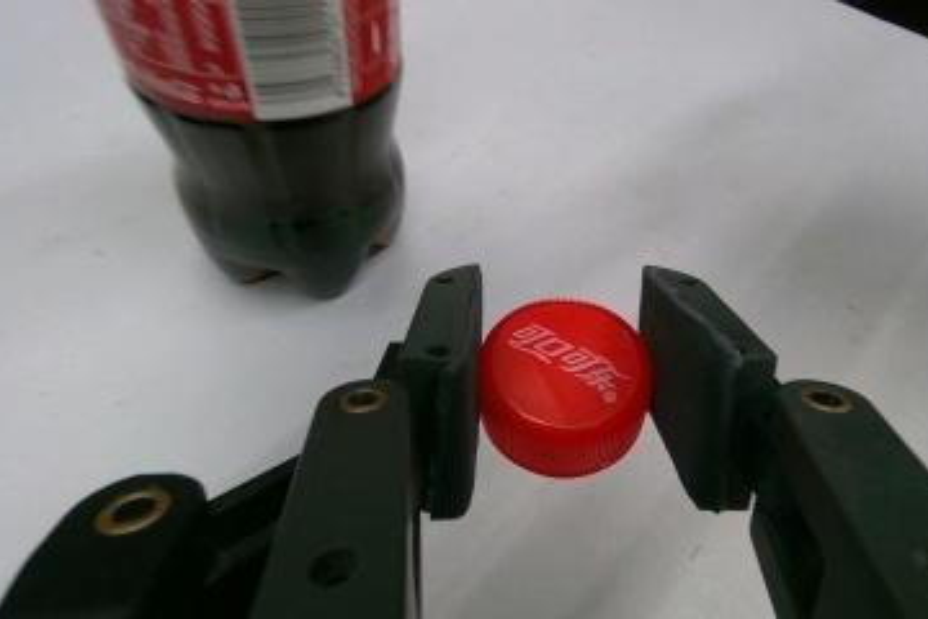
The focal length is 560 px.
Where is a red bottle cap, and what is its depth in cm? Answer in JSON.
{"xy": [565, 385], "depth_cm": 8.7}
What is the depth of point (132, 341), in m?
0.15
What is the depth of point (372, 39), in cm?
11.8
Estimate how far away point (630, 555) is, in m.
0.14
